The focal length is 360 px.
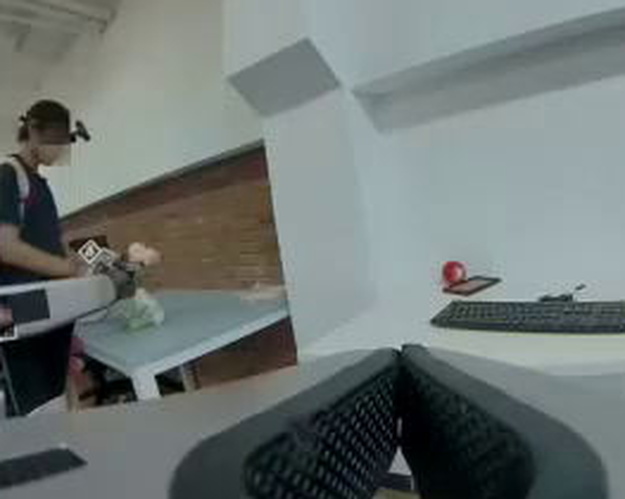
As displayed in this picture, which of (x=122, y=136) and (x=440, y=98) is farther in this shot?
(x=122, y=136)

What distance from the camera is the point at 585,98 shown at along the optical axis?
820mm

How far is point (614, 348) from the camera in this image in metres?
0.481

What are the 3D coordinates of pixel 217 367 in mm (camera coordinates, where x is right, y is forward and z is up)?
(-595, 2297, -732)

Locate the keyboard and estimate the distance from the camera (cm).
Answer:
[535, 314], 68.3 cm

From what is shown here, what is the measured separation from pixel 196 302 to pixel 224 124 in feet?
3.098

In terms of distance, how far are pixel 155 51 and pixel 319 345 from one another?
2192 millimetres

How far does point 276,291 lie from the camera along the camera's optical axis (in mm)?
1751

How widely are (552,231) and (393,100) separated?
741 millimetres

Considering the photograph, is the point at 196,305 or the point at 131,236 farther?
the point at 131,236

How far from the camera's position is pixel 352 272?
124.8 centimetres

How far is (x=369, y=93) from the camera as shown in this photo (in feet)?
3.970

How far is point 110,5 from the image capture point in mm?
2607

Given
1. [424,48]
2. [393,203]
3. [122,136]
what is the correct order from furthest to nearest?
[122,136], [393,203], [424,48]

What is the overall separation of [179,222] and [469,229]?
1781 mm

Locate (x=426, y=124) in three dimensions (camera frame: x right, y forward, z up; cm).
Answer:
(39.8, 117.3, 43.9)

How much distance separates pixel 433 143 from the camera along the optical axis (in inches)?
46.14

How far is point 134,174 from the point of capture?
2.384 meters
